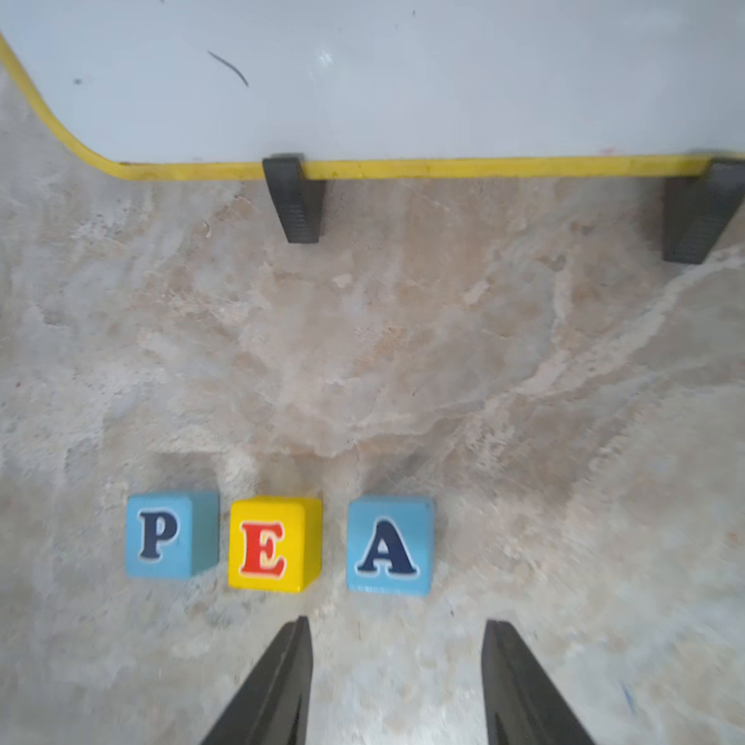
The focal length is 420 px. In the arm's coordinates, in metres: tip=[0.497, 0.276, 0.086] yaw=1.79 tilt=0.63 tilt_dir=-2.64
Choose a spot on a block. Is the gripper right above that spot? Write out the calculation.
Block: at (389, 544)
Going straight down, the gripper lands at: (428, 577)
Offset right in the picture ~ -0.013 m
Offset up in the picture ~ 0.009 m
Picture right, in the arm's axes = (cos(yaw), sin(yaw)) = (cos(1.79), sin(1.79)) = (-0.217, 0.976)
Picture up, in the arm's axes = (-sin(yaw), cos(yaw)) = (-0.976, -0.217)
Move = offset right * picture right + offset up * picture up = -0.013 * (-0.217, 0.976) + 0.009 * (-0.976, -0.217) = (-0.006, -0.015) m
New position = tip + move = (0.497, 0.276) + (-0.006, -0.015) = (0.491, 0.261) m
Distance to move = sqrt((-0.006)**2 + (-0.015)**2) = 0.016 m
Lined up (within 0.02 m)? 0.016 < 0.02, so yes
